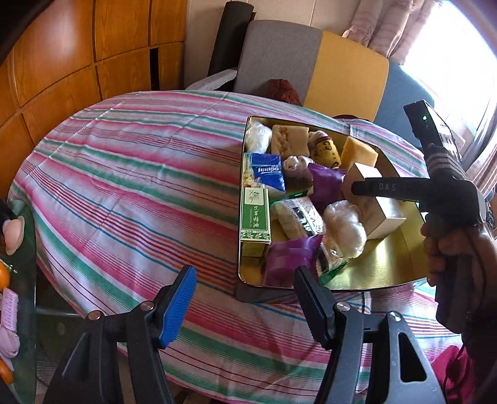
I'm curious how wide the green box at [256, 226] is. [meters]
0.028 meters
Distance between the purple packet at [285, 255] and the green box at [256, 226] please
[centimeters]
4.1 centimeters
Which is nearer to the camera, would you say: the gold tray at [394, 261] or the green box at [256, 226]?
the green box
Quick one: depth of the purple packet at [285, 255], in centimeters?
15.6 centimeters
